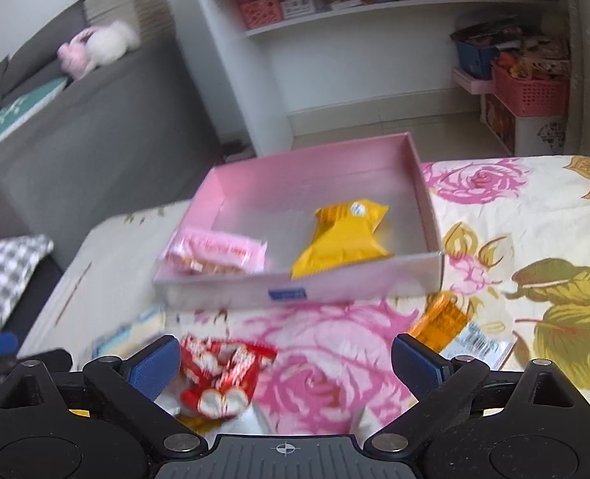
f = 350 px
Weighing the point at (100, 344) against the point at (363, 0) for camera distance, the nearer is the point at (100, 344).
In camera coordinates, the point at (547, 72) has a depth of 62cm.
From the camera, the point at (383, 186) is more distant than the point at (392, 244) by 7cm.
The z-distance from the camera to the point at (233, 276) is 28cm.
Relative to the camera, the point at (222, 421) sits at a depth of 21cm.
